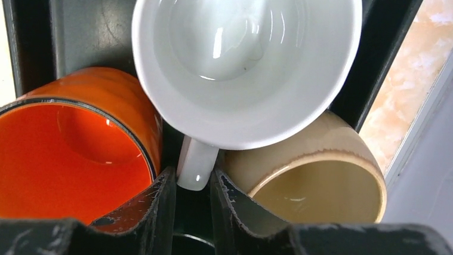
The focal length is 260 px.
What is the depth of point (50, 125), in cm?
17.4
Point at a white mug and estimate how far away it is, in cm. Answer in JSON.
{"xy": [245, 52], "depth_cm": 14.4}
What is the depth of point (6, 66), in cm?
17.9
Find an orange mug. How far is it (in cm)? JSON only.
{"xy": [63, 152], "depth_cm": 18.5}
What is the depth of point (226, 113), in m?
0.13
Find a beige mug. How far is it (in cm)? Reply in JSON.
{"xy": [311, 177], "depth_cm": 18.7}
